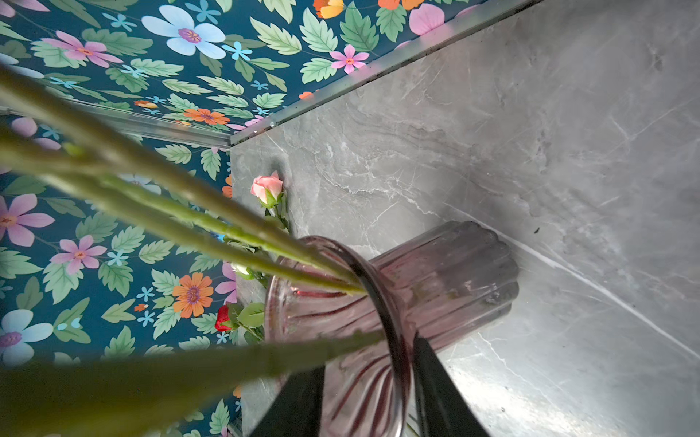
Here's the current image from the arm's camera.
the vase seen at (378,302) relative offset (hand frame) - Right 7 millimetres / up 12 millimetres / forward 12 millimetres.
